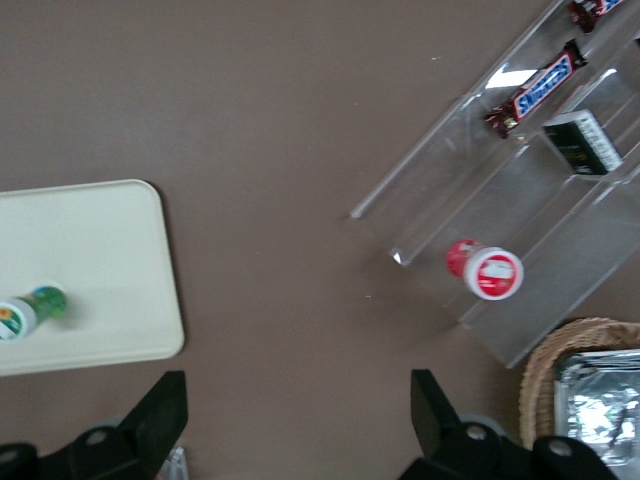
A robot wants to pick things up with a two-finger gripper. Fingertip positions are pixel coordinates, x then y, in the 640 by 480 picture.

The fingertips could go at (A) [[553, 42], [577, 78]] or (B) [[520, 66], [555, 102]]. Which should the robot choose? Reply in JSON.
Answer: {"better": "B", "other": "off_balance"}

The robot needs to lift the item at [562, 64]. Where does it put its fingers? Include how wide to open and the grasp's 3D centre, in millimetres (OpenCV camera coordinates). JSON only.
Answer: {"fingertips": [[514, 72], [553, 104]], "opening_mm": 70, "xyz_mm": [281, -205, 512]}

